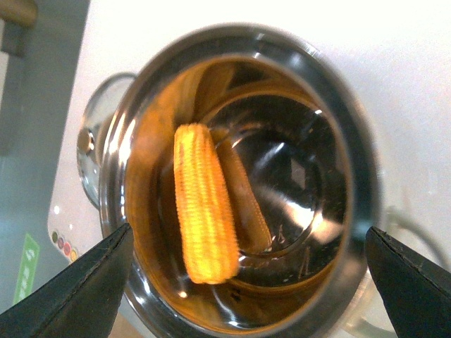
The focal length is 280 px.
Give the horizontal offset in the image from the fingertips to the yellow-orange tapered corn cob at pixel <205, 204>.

Left by 26 mm.

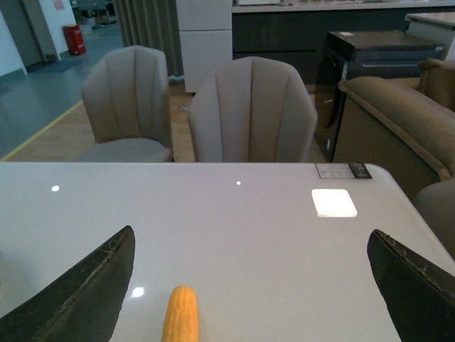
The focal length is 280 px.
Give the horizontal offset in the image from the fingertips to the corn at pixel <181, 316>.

Left by 69 mm.

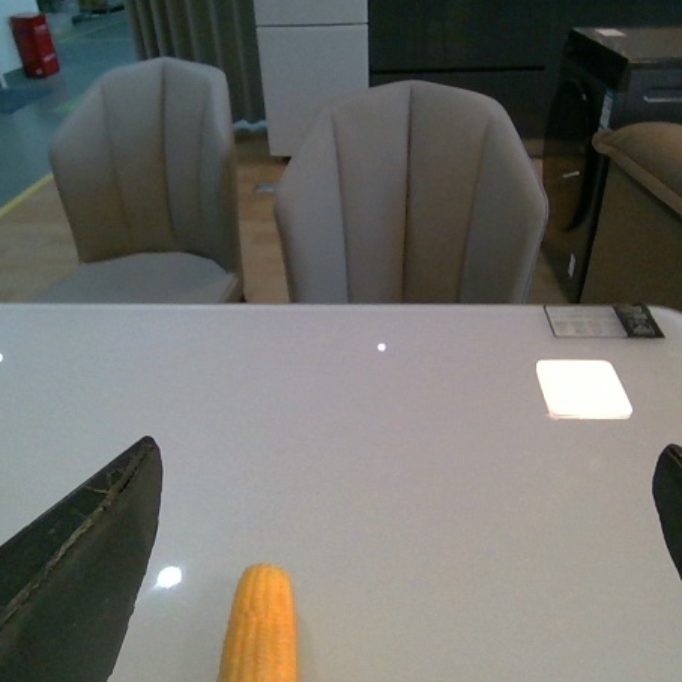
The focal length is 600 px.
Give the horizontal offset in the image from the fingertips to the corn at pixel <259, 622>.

Left by 70 mm.

